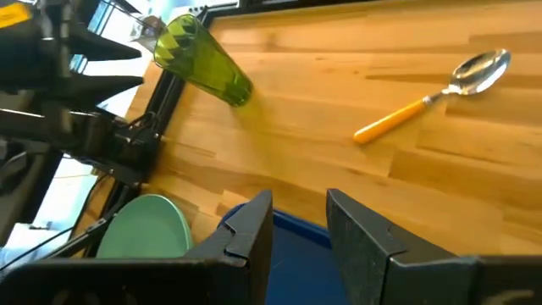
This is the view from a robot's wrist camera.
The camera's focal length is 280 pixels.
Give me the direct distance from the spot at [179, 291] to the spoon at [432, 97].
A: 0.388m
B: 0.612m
A: 0.388m
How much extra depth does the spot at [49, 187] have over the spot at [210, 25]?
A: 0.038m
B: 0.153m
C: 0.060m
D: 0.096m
B: 0.153m
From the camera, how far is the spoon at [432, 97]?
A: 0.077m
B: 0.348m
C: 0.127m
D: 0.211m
B: 0.348m
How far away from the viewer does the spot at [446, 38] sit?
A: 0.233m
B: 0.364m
B: 0.364m
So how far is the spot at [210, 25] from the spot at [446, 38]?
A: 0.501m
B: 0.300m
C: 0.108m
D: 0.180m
A: 0.501m
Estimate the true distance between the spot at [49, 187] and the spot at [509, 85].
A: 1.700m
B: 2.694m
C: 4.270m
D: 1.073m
D: 1.073m
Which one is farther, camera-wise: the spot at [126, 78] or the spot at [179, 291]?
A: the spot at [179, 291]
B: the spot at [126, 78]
B: the spot at [126, 78]
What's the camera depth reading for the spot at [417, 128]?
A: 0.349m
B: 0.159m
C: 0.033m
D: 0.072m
A: 0.349m
